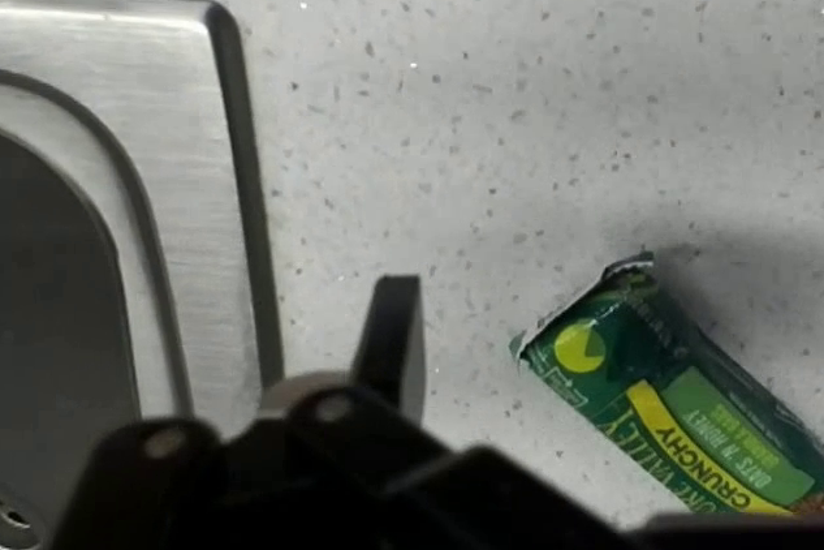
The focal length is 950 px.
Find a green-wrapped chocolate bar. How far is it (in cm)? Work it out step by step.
Location: (621, 355)
Edge pixels: (655, 477), (753, 380)
Size in the image = √((753 − 655)² + (477 − 380)²) = 138 px
Actual size ≈ 4.0 cm
Distance = focal length × actual size / size in the image = 950 × 4.0 / 138 = 27.5 cm
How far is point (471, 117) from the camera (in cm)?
26.6
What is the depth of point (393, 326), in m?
0.141
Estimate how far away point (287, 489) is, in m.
0.109
